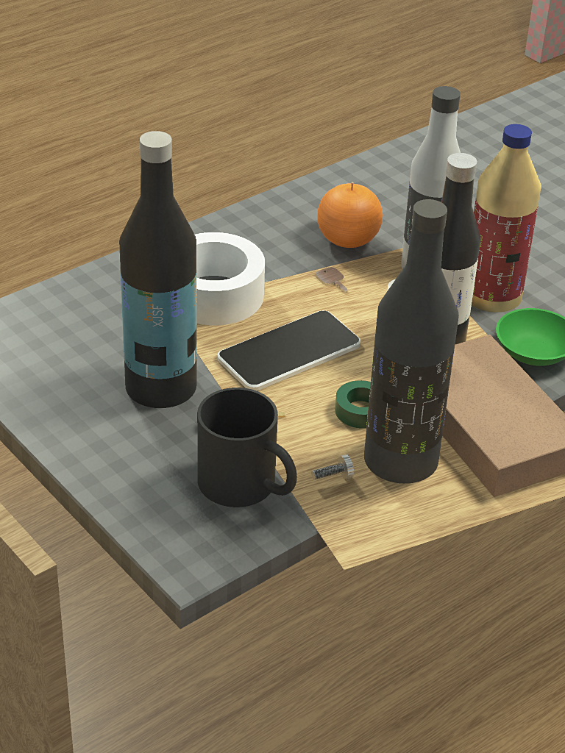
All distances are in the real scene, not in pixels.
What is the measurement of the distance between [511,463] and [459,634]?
0.863 m

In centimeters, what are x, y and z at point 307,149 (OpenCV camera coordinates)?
(5.5, -50.6, 333.9)

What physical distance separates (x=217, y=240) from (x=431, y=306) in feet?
1.392

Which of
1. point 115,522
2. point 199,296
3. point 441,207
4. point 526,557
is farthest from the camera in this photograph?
point 526,557

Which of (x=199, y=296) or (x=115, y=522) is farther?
(x=199, y=296)

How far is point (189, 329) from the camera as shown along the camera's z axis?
1.522 m

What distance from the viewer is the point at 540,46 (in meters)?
3.662

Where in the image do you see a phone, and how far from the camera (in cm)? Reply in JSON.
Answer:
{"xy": [288, 350], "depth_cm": 163.5}

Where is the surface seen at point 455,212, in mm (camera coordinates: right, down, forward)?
(178, -170, 1548)

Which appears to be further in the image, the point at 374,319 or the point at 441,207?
the point at 374,319

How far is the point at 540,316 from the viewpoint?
1.678 meters

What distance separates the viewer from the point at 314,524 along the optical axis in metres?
1.442

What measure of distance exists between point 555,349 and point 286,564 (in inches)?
16.94

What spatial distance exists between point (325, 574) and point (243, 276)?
81.2cm

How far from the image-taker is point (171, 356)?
1525mm

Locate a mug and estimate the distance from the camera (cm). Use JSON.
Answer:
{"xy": [240, 459], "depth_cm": 141.8}

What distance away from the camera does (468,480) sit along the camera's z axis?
4.914ft

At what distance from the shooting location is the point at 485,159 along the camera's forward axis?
1.973 m

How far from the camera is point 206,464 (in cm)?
143.9
